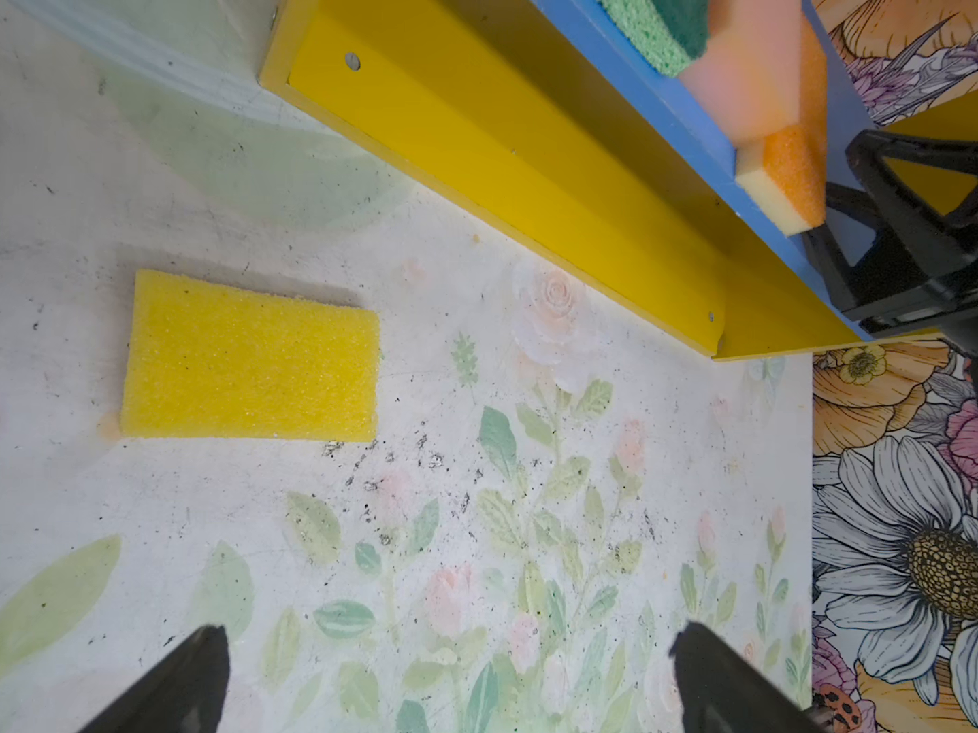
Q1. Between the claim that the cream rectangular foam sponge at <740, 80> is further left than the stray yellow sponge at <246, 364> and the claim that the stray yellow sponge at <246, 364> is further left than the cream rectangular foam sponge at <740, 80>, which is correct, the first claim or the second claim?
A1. the second claim

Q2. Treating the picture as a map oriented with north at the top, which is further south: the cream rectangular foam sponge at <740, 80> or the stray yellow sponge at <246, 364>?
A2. the stray yellow sponge

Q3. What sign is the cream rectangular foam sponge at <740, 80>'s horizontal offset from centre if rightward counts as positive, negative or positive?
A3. positive

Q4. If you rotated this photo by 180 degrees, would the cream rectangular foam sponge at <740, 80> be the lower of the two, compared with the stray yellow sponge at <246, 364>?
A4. yes

